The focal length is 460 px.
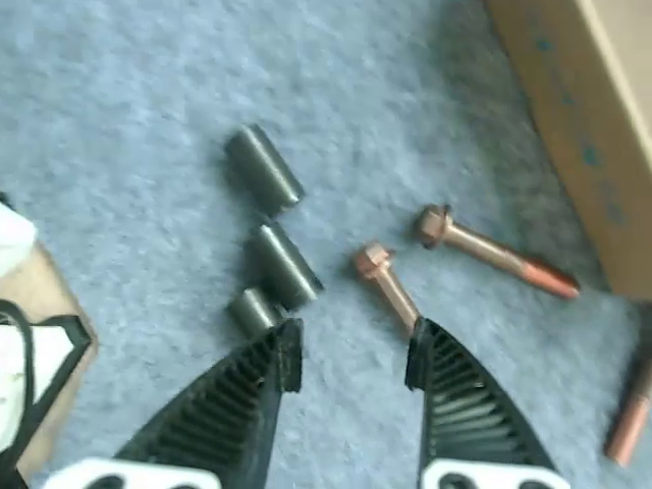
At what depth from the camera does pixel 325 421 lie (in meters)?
0.19

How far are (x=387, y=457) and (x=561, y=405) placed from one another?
78mm

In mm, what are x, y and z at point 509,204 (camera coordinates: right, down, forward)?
(74, -17, 198)

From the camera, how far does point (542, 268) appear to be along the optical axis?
191mm

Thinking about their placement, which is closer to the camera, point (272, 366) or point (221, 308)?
point (272, 366)

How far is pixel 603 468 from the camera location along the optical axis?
0.20 metres

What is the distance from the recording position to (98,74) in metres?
0.19

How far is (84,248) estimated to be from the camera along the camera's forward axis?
18.8 cm

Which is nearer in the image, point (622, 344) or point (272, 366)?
point (272, 366)

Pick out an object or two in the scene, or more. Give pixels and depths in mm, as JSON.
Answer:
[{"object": "bolt", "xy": [388, 288], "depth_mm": 185}]

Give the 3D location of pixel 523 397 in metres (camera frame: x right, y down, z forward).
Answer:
(0.079, 0.066, 0.198)

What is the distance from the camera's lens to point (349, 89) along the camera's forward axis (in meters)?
0.19

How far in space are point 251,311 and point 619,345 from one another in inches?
6.26

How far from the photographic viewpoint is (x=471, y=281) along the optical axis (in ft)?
0.65

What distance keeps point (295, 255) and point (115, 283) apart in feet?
0.25

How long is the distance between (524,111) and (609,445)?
0.15m

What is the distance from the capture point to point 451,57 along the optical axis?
0.20m
